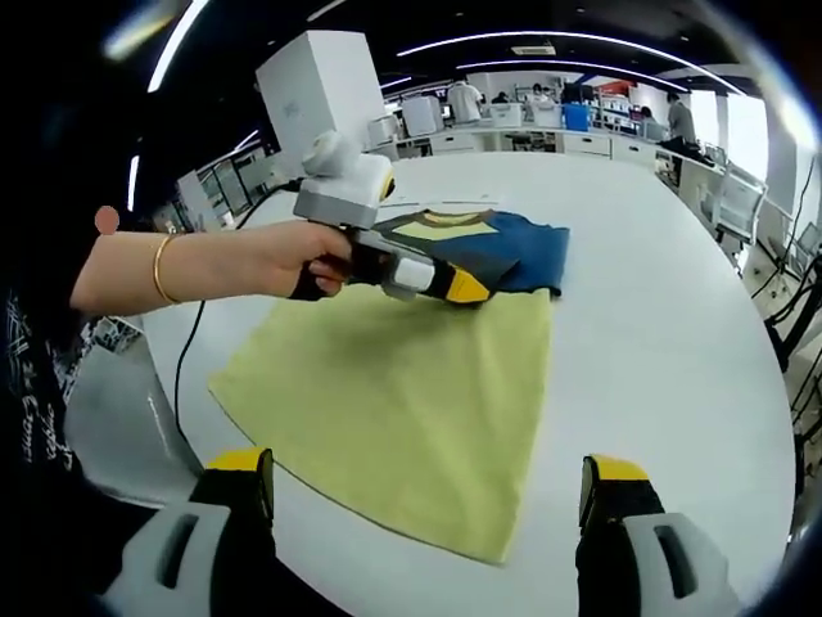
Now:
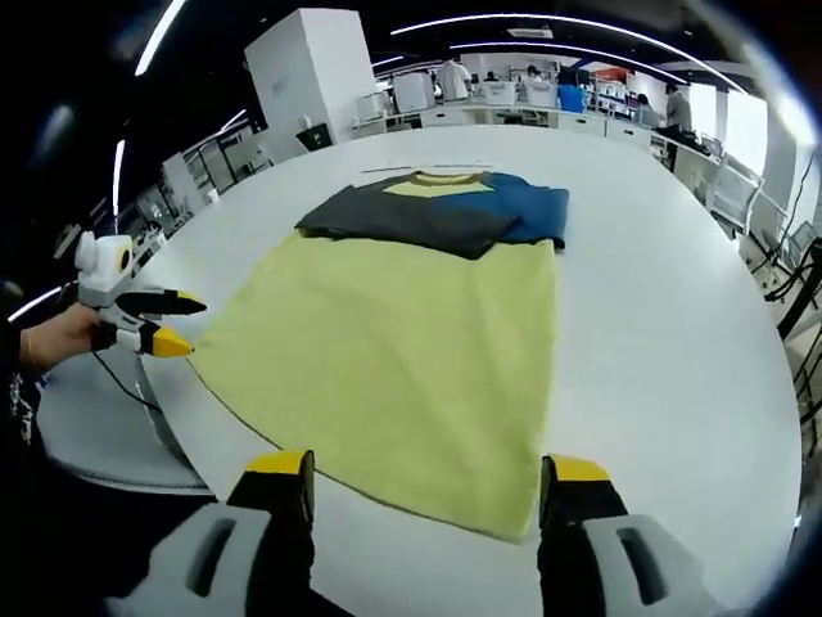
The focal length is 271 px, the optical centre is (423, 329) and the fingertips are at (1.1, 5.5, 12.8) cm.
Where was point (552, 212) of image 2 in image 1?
[551, 256]
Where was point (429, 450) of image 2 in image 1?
[427, 484]
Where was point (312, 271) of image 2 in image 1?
[325, 316]
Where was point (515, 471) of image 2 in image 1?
[501, 503]
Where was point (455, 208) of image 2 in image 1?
[459, 253]
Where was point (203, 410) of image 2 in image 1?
[225, 437]
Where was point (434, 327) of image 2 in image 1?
[435, 375]
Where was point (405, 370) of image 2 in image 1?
[407, 413]
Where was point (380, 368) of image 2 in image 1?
[386, 410]
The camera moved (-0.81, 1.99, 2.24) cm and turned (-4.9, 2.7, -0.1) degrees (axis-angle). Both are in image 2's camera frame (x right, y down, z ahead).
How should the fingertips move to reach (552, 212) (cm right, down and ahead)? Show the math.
Same point in image 1: (551, 256)
Lens distortion: too large to triangulate
Depth by eye ≈ 25.1 cm
Right of the camera ≈ 14.1 cm
Down from the camera ≈ -12.8 cm
From the fingertips = (right, down, depth) − fingertips = (14.1, -12.8, 25.1) − (1.1, 5.5, 12.8) = (13.0, -18.3, 12.3) cm
Between the fingers? no
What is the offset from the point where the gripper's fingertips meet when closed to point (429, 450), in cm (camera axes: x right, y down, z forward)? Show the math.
Same point in image 1: (427, 484)
Lens distortion: large, but it has little effect on this depth
Without the rotation = (427, 484) rotated by (4.9, -2.7, 0.1) degrees = (414, 455)
Shift in x = 414 − 429 = -15 px
Pixels from centre = 414 − 423 = -9 px
Depth = (focal length × move right − pixels from centre × move ahead) ÷ shift = (271 × (-0.81) − (-9) × 2.24) ÷ (-15) = (-219.51 − (-20.16)) ÷ (-15) = -199.35 ÷ (-15) = 13.3 cm
Right of the camera ≈ 0.3 cm
Down from the camera ≈ 6.4 cm
From the fingertips = (right, down, depth) − fingertips = (0.3, 6.4, 13.3) − (1.1, 5.5, 12.8) = (-0.8, 0.9, 0.5) cm
Between the fingers? maybe
